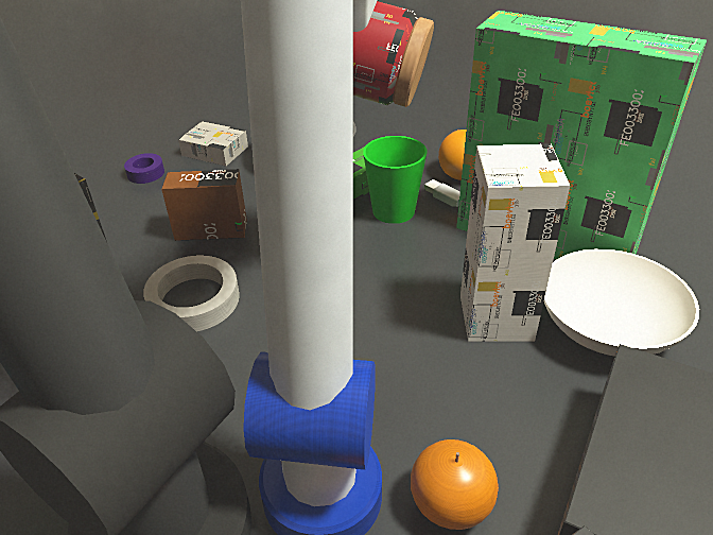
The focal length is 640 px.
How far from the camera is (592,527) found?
1.499 feet

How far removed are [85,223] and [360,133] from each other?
741 mm

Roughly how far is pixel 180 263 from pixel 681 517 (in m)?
0.555

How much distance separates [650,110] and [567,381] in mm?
271

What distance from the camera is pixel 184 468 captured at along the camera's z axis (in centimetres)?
44.5

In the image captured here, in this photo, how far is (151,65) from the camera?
1283 millimetres

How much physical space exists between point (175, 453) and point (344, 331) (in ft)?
0.435

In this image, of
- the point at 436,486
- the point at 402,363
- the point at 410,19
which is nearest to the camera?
the point at 436,486

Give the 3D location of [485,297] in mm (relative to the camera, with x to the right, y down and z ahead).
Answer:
(127, 30, 645)

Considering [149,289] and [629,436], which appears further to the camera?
[149,289]

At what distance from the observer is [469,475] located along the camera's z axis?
0.497m

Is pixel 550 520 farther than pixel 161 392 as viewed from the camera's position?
Yes

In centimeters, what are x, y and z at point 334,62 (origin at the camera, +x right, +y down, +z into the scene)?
(-1.1, -10.6, 33.3)

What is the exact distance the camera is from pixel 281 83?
0.332 m

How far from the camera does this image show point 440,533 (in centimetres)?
52.6

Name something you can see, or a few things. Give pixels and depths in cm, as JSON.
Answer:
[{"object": "bowl", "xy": [620, 301], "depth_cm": 72.1}, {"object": "box", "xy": [510, 240], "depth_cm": 59.9}]

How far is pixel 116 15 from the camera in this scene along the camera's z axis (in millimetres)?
1527

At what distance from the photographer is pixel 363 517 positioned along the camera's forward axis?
503 mm
